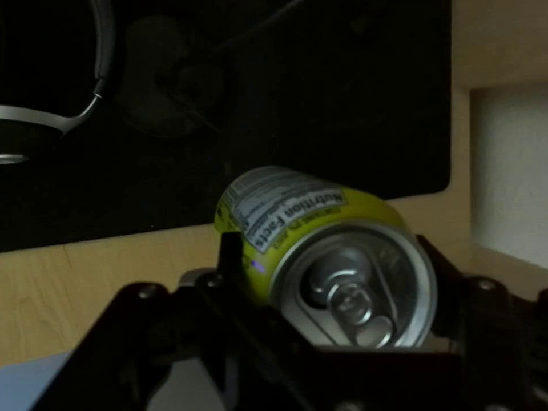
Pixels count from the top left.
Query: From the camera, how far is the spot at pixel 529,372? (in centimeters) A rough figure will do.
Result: About 8 cm from the camera.
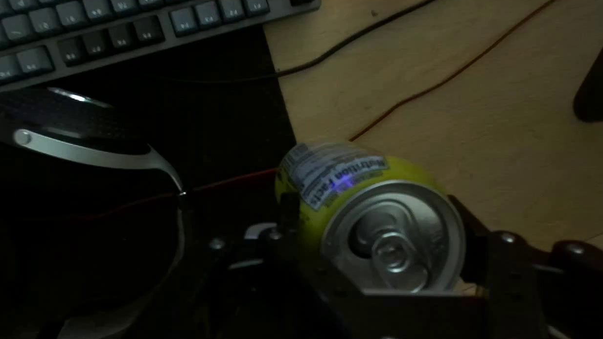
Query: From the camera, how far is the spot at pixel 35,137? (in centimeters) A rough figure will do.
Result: About 22 cm from the camera.
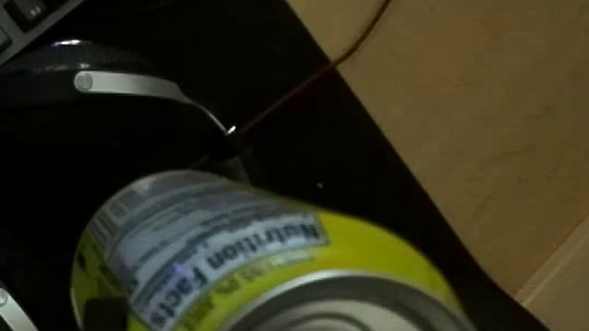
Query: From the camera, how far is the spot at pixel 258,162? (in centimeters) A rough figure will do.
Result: About 53 cm from the camera.
